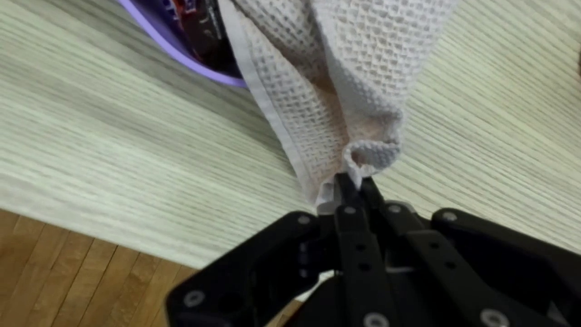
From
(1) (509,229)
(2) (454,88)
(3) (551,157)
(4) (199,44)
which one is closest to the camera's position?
(1) (509,229)

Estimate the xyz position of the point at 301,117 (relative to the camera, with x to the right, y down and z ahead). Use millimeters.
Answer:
(4, -22, 169)

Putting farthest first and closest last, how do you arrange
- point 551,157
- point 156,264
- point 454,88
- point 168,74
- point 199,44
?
point 156,264 → point 551,157 → point 454,88 → point 168,74 → point 199,44

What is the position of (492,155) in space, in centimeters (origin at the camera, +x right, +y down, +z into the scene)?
(14.6, -0.3, 24.3)

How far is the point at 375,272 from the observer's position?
0.084m

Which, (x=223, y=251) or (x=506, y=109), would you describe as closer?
(x=223, y=251)

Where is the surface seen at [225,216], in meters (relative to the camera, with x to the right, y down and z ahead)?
(-0.041, 0.034, 0.199)

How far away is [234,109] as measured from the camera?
0.624 feet

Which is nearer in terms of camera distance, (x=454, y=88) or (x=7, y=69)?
(x=7, y=69)

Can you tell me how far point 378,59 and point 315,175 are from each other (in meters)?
0.070

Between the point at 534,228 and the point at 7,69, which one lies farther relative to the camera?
the point at 534,228

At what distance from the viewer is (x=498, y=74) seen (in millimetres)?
232

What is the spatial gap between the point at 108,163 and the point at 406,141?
182 mm

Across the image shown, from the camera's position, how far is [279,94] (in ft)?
0.527

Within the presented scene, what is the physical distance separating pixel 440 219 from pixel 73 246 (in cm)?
98.3

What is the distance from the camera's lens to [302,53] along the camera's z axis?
0.525 feet

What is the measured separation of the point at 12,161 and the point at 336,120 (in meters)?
0.166

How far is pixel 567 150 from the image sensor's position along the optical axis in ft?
0.851

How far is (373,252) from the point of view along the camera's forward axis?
0.304 feet

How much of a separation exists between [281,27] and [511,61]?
17.9 centimetres

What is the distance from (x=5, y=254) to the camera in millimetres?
818

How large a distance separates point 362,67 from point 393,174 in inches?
3.78

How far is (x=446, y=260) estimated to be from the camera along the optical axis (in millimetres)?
89
